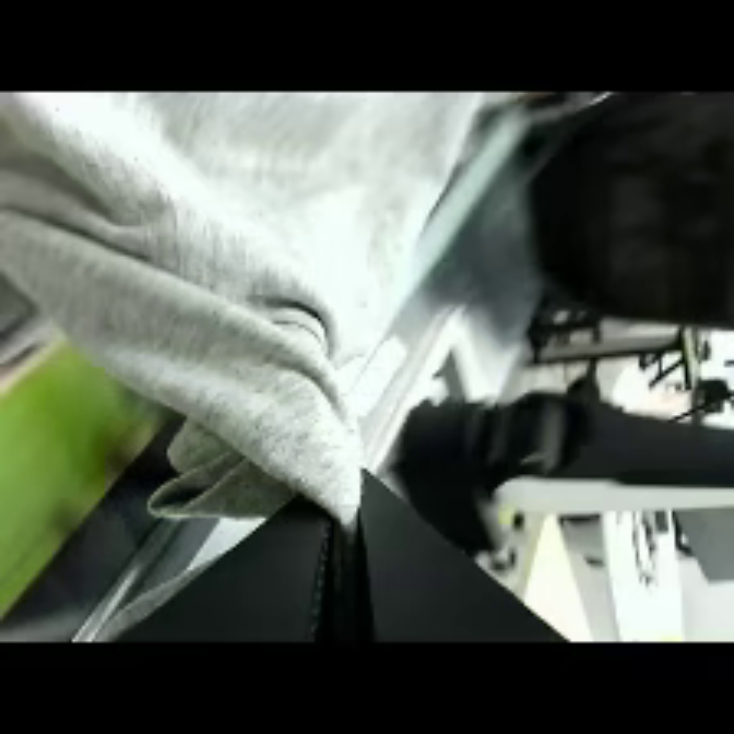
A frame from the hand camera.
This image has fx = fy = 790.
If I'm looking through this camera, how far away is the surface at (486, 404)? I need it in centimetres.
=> about 69.5 centimetres
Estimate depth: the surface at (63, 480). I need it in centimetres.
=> about 41.9 centimetres
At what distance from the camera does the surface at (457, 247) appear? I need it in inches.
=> about 33.9 inches
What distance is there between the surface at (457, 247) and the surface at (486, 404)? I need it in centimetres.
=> about 23.6 centimetres
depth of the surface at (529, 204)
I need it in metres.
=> about 1.092 metres
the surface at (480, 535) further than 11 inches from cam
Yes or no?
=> yes
